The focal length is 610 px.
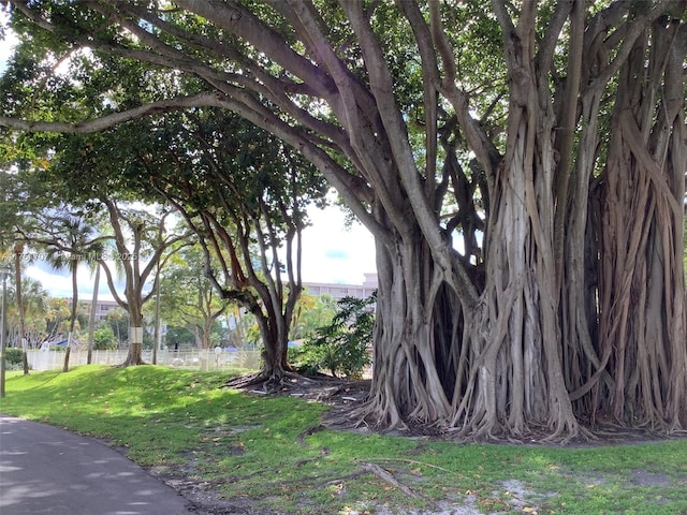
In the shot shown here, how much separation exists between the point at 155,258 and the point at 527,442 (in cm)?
1840

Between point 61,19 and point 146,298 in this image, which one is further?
point 146,298

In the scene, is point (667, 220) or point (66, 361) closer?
point (667, 220)

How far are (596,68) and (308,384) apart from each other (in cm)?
892

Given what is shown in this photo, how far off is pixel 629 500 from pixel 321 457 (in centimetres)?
323

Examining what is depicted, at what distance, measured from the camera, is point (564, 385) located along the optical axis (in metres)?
7.96

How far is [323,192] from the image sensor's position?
14.8 m

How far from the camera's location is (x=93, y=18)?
975 cm

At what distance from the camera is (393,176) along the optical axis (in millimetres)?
9305

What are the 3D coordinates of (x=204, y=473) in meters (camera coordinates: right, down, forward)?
(-1.51, 2.35, 6.57)

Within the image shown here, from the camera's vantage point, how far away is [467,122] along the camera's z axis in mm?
8453

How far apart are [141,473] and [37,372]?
22.7 m

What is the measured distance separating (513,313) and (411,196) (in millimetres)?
2135

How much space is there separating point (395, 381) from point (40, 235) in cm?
1913

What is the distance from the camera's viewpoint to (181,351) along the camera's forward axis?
30.6 metres

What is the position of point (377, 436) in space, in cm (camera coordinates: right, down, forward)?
(44, 234, 794)

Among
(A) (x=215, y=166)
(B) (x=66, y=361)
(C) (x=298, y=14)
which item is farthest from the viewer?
(B) (x=66, y=361)

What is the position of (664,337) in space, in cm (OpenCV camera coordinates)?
(467, 116, 880)

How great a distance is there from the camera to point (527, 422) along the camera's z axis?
25.9 ft

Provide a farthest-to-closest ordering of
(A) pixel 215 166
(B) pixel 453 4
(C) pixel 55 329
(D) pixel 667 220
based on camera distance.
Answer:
1. (C) pixel 55 329
2. (A) pixel 215 166
3. (B) pixel 453 4
4. (D) pixel 667 220

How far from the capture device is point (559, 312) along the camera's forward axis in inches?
353

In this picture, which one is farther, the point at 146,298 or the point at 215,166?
the point at 146,298

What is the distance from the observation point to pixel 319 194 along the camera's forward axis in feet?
48.5
